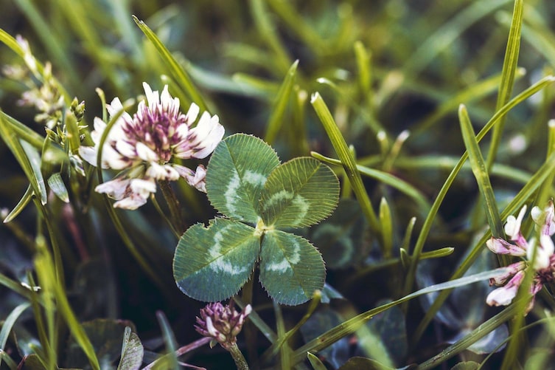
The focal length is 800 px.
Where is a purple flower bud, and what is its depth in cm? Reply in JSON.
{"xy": [222, 323], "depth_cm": 12.2}
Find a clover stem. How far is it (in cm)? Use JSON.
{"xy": [172, 206], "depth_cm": 13.3}
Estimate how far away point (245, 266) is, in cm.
13.0
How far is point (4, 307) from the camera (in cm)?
15.2
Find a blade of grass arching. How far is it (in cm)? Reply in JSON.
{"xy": [375, 311], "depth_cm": 12.8}
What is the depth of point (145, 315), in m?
0.154
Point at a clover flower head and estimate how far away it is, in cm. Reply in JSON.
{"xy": [151, 146], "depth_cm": 12.3}
